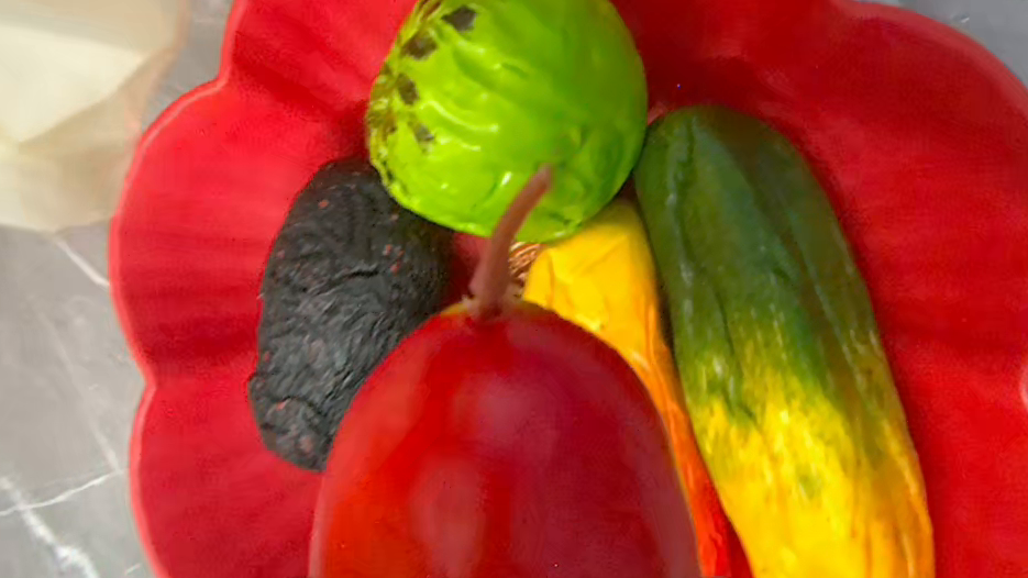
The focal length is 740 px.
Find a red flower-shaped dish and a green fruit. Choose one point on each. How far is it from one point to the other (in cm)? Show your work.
Red flower-shaped dish: at (924, 135), depth ≈ 17.3 cm
Green fruit: at (506, 89), depth ≈ 15.6 cm
Gap in the image plane ≈ 9.8 cm
Depth gap = 17.3 - 15.6 = 1.7 cm
Total distance = √(gap in the image plane² + depth gap²) = √(9.8² + 1.7²) = 9.9 cm
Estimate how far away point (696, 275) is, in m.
0.18
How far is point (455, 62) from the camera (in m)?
0.15
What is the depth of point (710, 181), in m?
0.18
